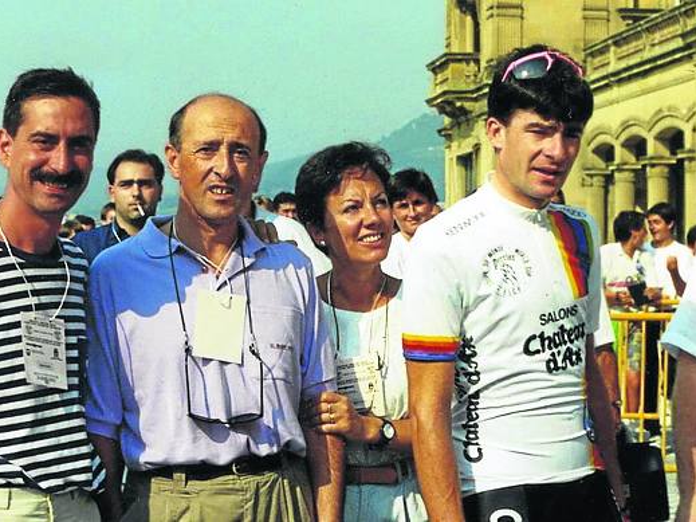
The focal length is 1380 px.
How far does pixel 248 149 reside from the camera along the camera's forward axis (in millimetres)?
4289

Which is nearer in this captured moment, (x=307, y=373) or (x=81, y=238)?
(x=307, y=373)

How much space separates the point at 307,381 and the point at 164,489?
598mm

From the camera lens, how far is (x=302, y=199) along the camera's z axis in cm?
507

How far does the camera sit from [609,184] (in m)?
33.9

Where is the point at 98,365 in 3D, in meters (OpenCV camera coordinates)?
(-0.74, 0.31, 4.14)

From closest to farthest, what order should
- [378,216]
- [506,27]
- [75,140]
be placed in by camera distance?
[75,140]
[378,216]
[506,27]

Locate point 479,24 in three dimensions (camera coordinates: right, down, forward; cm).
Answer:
(448, -805, 4704)

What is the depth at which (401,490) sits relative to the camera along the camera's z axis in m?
4.68

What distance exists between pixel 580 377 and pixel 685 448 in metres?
0.66

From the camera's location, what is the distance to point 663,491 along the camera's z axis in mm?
4788

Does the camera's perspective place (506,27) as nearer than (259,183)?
No

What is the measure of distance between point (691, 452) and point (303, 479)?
4.44ft

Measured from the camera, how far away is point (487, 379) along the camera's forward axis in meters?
4.13

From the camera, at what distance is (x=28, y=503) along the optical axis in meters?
3.87

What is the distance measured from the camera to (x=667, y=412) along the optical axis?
40.3ft

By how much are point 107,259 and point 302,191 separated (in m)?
0.99

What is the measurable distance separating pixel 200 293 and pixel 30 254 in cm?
51

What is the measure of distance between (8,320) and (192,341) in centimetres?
55

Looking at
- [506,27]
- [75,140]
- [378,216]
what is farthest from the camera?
[506,27]

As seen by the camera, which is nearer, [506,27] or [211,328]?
[211,328]

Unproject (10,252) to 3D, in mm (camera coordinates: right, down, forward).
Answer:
(-955, -23, 3943)

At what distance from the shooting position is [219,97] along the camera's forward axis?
435 centimetres
